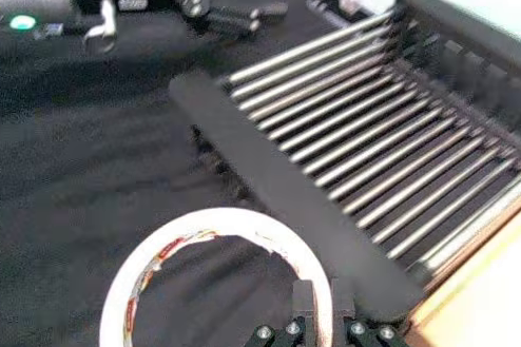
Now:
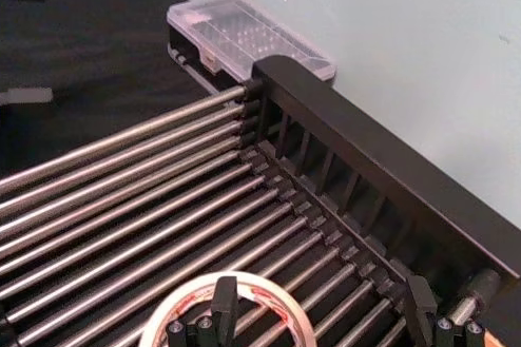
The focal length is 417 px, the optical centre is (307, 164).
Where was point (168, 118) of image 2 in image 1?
[345, 32]
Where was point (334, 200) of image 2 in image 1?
[462, 95]
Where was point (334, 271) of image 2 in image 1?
[461, 146]
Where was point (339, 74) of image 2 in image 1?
hidden
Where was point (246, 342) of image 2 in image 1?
[408, 183]
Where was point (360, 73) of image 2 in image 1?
[472, 5]
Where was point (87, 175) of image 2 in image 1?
[296, 71]
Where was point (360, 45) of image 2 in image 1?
out of view
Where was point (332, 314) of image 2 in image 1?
[468, 168]
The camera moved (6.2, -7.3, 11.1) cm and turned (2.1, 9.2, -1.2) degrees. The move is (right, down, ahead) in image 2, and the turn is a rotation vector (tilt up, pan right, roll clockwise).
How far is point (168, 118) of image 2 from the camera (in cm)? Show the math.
Same point in image 1: (345, 32)
Lens distortion: small
Corrected for the turn = (345, 32) rotated by (-2.1, -9.2, 1.2) degrees = (280, 49)
Shift in x = 280 − 168 = 112 px
Pixels from centre = 280 − 307 = -27 px
Depth = (focal length × move right − pixels from centre × move ahead) / shift = (417 × 6.2 − (-27) × 11.1) / 112 = (2585.4 − (-299.7)) / 112 = 2885.1 / 112 = 25.8 cm
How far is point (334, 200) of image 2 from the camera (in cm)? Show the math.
Same point in image 1: (462, 95)
Lens distortion: small
Corrected for the turn = (462, 95) rotated by (-2.1, -9.2, 1.2) degrees = (390, 116)
Shift in y = 116 − 200 = -84 px
Pixels from centre = 116 − 164 = -48 px
Depth = (focal length × move down − pixels from centre × move ahead) / shift = (417 × (-7.3) − (-48) × 11.1) / (-84) = (-3044.1 − (-532.8)) / (-84) = -2511.3 / (-84) = 29.9 cm
